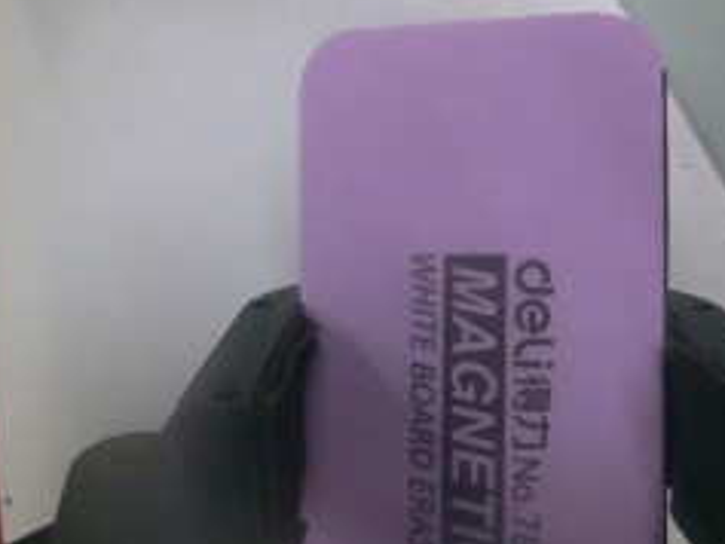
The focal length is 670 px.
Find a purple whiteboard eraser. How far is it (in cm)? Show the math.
Position in the image: (481, 258)
Edges: (319, 337), (662, 337)
Size in pixels = 662 - 319 = 343 px
Physical size ~ 4.2 cm
Depth = focal length * physical size / size in pixels = 670 * 4.2 / 343 = 8.2 cm
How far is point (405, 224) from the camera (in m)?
0.082
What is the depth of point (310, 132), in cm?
8.6
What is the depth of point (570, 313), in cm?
7.8
